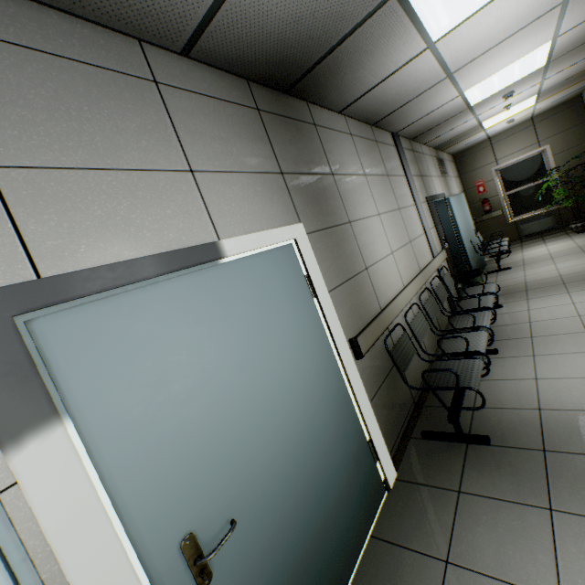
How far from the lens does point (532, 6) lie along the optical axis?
2.61m

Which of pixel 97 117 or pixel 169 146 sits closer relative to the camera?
pixel 97 117

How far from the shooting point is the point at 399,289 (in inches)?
136

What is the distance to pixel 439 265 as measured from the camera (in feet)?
15.9

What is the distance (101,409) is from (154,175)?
1.06 m

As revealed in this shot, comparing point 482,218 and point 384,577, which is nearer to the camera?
point 384,577

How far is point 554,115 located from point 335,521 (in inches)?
428

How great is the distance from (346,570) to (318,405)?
967mm

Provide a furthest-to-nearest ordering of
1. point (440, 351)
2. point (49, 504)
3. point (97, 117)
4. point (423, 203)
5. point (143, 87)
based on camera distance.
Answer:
point (423, 203) > point (440, 351) > point (143, 87) > point (97, 117) > point (49, 504)

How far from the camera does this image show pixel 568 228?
8.28m

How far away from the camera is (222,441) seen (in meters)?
1.36

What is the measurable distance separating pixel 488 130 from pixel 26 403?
32.3ft

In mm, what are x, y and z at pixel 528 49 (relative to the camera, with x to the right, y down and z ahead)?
(2829, -2906, 3502)

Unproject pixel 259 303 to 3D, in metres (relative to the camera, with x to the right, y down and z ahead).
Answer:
(-0.20, 0.06, 1.72)

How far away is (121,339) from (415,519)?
222 cm

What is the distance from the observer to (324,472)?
1810 millimetres

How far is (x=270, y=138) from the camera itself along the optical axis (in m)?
2.20

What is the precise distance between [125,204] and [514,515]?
2.79 metres

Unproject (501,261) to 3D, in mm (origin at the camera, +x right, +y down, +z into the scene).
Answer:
(5492, -805, 7691)

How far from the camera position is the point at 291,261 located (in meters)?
2.03

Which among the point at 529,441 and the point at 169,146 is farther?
the point at 529,441

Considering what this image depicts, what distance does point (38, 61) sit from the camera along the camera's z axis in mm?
1160

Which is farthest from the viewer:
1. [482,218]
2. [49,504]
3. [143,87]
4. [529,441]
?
[482,218]
